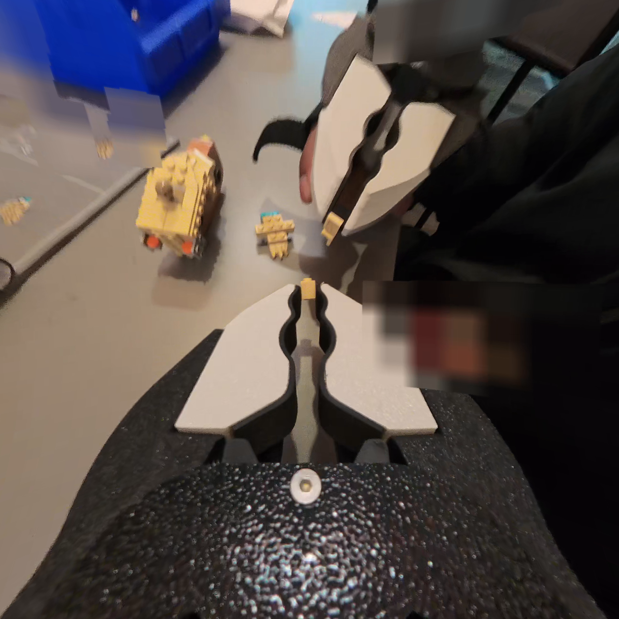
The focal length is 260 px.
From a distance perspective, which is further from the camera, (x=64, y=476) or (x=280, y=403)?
(x=64, y=476)

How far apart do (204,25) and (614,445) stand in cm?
53.4

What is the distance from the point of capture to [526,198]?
247mm

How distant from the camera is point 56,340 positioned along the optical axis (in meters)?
0.170

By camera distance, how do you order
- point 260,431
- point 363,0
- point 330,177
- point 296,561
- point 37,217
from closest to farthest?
point 296,561
point 260,431
point 330,177
point 37,217
point 363,0

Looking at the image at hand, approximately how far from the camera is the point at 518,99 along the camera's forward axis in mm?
1960

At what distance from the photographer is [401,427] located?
0.208 ft

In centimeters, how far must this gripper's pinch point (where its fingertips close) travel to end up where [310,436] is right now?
9.3

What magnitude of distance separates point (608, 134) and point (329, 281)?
24.3 cm

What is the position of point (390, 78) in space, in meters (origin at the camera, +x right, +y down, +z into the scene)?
(0.047, -0.134, 0.151)

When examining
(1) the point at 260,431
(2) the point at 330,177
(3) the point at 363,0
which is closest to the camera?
(1) the point at 260,431

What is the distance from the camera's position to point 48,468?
0.141 metres

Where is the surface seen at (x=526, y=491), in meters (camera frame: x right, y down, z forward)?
(0.044, 0.036, 0.052)

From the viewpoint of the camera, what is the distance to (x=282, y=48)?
38.1 cm

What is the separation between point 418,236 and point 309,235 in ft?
0.773

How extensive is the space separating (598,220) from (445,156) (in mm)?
146

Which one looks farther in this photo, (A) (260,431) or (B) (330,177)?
(B) (330,177)

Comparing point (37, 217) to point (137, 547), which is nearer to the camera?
point (137, 547)

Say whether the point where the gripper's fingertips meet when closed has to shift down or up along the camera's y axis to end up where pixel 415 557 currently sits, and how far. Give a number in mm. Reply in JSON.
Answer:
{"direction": "down", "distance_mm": 50}

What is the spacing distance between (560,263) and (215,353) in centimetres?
26.8

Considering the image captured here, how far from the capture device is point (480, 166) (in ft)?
0.945

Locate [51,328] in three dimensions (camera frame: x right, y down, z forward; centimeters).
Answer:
(-17.2, 1.2, 17.3)

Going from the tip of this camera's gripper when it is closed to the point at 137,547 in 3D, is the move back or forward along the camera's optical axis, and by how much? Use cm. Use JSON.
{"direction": "back", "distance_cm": 10.1}

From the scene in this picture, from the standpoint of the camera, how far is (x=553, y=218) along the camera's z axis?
21.5 centimetres

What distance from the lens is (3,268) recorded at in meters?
0.176

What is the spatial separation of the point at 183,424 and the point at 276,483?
2.9cm

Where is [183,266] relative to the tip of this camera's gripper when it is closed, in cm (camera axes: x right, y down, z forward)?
(-9.9, -2.3, 6.3)
